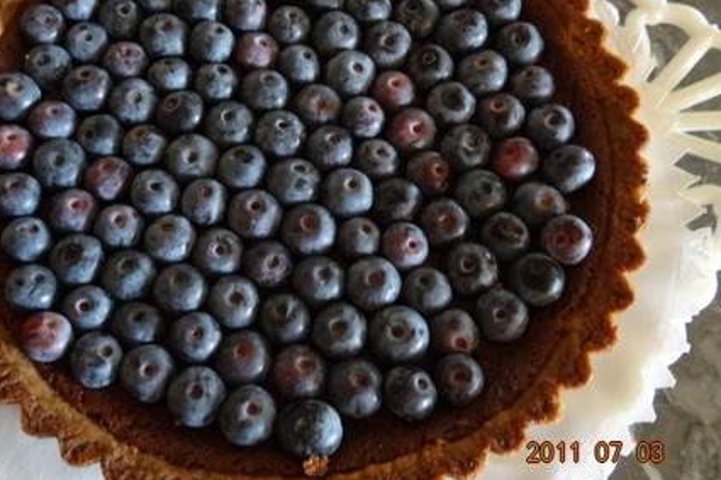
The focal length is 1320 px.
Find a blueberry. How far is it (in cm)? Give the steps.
Position in the image: (309, 428)
Edges: (275, 424), (343, 433)
Apparent size = √((343 − 275)² + (433 − 424)²) = 69 px
Real size ≈ 1.9 cm
Distance from the camera = focal length × real size ÷ apparent size = 1320 × 1.9 ÷ 69 = 36.3 cm
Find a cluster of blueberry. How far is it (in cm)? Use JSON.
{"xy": [284, 170], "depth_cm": 40.4}
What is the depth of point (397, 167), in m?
0.41
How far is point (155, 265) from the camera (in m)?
0.40
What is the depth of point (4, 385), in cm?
38.6
